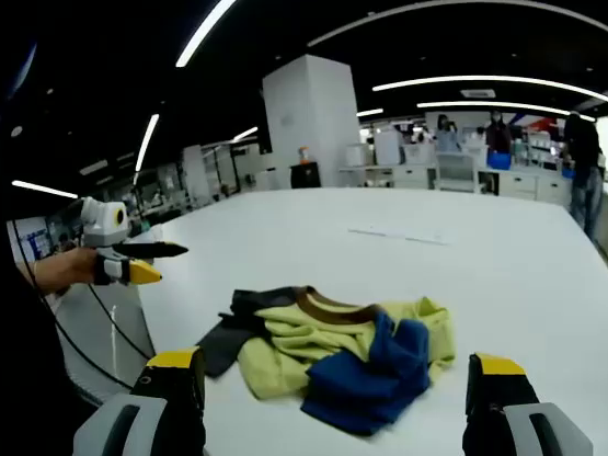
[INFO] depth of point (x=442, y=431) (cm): 11.9
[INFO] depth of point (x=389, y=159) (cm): 242.8
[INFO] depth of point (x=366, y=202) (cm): 95.1
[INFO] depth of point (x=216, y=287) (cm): 48.3
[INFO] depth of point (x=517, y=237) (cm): 40.1
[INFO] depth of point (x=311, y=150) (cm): 301.0
